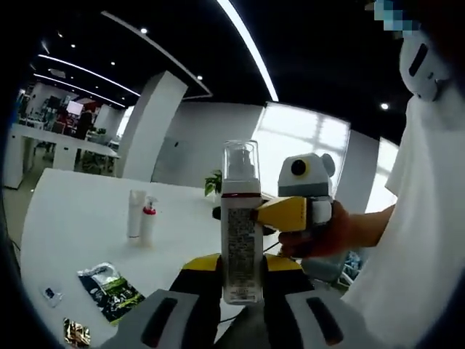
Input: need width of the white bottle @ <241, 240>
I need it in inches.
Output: 0.9 inches wide.
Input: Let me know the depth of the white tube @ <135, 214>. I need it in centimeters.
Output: Close to 36.9 centimeters.
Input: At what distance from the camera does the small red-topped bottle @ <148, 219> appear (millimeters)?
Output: About 406 millimeters from the camera.
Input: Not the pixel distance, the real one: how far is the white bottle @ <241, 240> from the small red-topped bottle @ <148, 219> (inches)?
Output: About 16.8 inches, straight-line.
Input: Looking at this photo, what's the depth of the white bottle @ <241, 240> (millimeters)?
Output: That's 96 millimeters.
